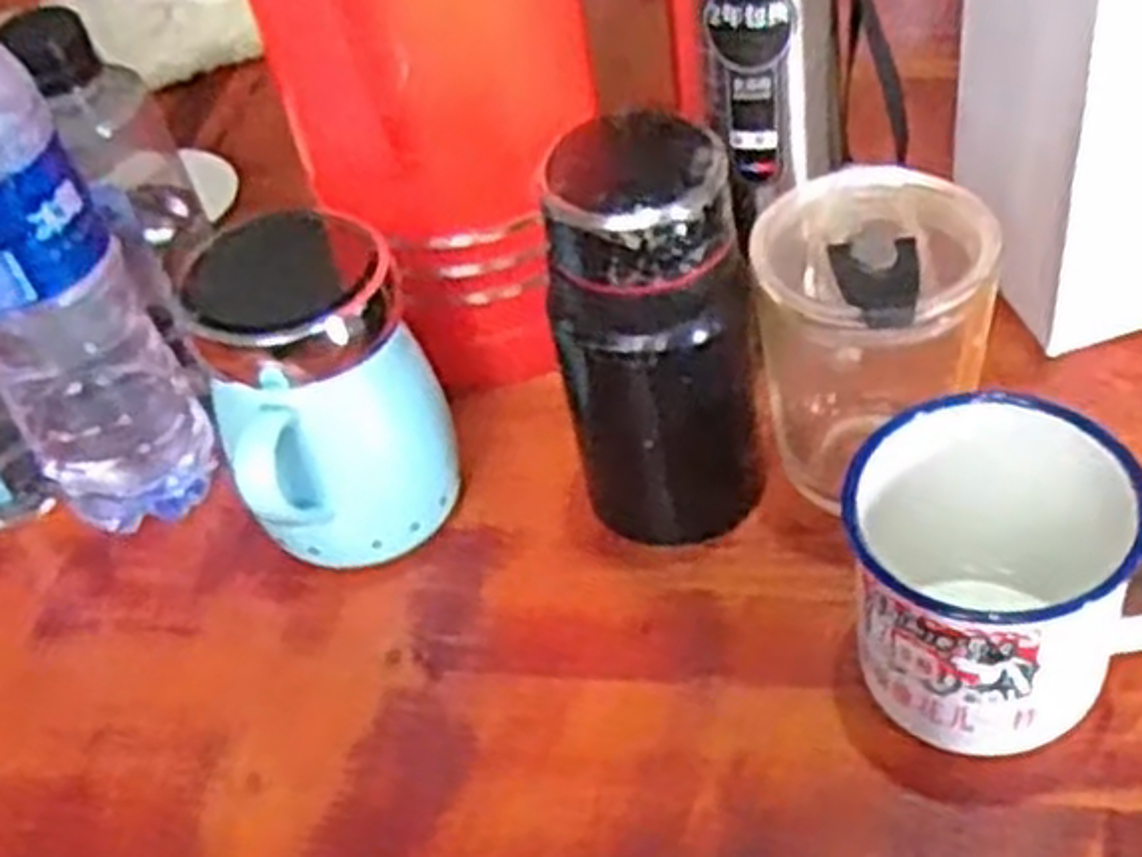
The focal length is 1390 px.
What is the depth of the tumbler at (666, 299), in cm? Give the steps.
Edge pixels: (629, 110), (674, 546)
Real size ≈ 16.2 cm
Apparent size = √((674 − 629)² + (546 − 110)²) = 438 px
Depth = focal length × real size ÷ apparent size = 1390 × 16.2 ÷ 438 = 51.4 cm
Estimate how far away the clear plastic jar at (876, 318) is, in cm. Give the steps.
Edge pixels: (838, 170), (836, 513)
Real size ≈ 13.0 cm
Apparent size = √((838 − 836)² + (513 − 170)²) = 343 px
Depth = focal length × real size ÷ apparent size = 1390 × 13.0 ÷ 343 = 52.7 cm
